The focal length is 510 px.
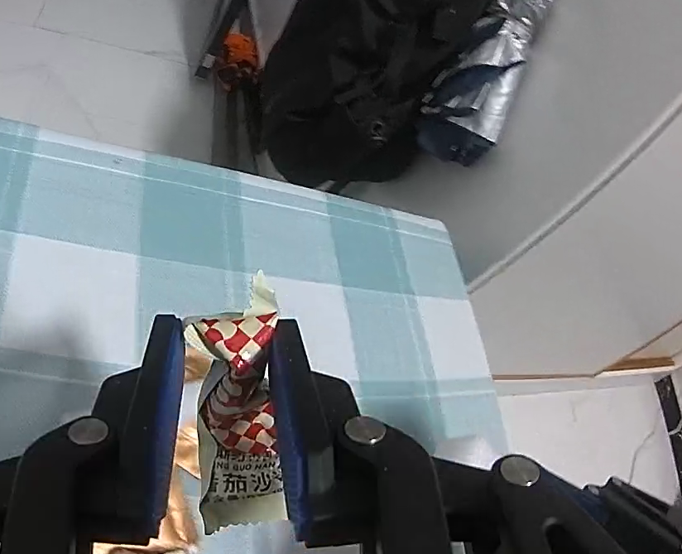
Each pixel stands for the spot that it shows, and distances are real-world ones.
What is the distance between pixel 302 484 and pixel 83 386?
0.636 ft

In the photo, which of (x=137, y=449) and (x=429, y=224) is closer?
(x=137, y=449)

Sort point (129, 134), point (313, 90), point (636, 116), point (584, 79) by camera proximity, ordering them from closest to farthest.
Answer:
point (636, 116) → point (584, 79) → point (313, 90) → point (129, 134)

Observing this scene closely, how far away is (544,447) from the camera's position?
105.8 centimetres

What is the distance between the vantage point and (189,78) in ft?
3.398

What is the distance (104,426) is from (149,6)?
133.0 cm

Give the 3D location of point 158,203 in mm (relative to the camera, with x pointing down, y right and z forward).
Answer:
(-46, -114, 303)

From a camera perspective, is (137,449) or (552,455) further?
(552,455)

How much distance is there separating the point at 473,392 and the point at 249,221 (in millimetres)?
213

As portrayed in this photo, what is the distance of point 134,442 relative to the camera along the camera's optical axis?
73 millimetres

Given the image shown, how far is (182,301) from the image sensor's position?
0.282m

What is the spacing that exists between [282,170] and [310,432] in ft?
1.817

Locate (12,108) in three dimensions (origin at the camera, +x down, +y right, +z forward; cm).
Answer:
(-29.5, -57.7, 73.1)

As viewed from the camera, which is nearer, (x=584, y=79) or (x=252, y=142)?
(x=584, y=79)

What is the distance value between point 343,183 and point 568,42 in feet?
0.991

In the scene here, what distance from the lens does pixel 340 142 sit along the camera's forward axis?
520 mm

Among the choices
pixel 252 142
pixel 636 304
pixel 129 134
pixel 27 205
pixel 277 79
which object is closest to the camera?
pixel 27 205

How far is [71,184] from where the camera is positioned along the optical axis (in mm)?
273

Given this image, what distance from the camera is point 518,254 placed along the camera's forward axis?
49.2 centimetres

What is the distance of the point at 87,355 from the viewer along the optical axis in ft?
0.767

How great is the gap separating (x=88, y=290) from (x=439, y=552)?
0.803 feet

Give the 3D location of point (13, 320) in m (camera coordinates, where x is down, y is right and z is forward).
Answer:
(0.027, -0.161, 0.217)

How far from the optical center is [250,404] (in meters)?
0.119
